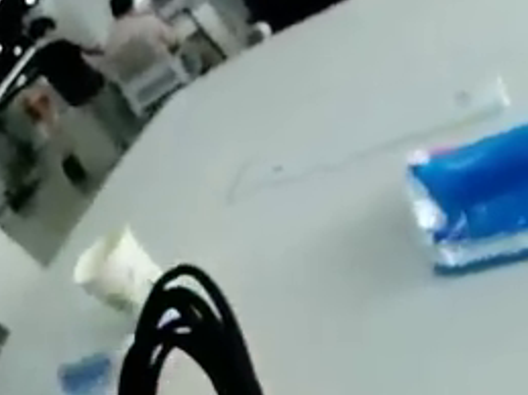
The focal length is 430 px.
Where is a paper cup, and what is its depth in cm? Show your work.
Location: (117, 271)
Edges: (96, 296), (144, 248)
Span in the image = sqrt((144 - 96)^2 + (296 - 248)^2) = 68 px
Physical span ≈ 5.8 cm
Distance = focal length * physical span / span in the image = 430 * 5.8 / 68 = 36.7 cm
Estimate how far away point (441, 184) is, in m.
0.236
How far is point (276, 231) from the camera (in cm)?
36.9
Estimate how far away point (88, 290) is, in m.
0.356
